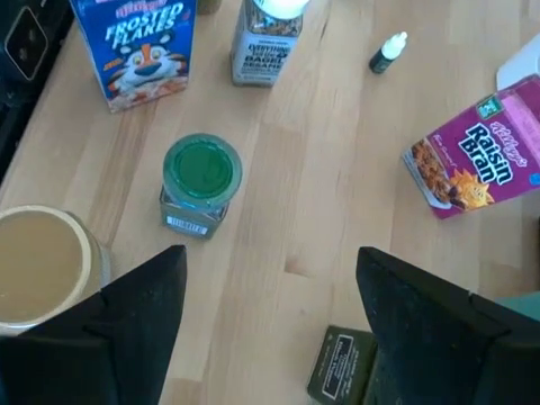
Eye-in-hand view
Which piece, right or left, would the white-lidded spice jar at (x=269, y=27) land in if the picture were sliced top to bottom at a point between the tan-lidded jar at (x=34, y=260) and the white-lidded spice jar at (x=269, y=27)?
Right.
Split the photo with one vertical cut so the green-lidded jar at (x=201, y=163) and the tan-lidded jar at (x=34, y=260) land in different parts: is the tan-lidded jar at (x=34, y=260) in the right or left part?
Left.
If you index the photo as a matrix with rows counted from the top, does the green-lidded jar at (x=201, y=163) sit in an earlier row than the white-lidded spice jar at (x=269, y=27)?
No.
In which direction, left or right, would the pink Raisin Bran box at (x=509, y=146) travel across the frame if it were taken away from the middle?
Right.
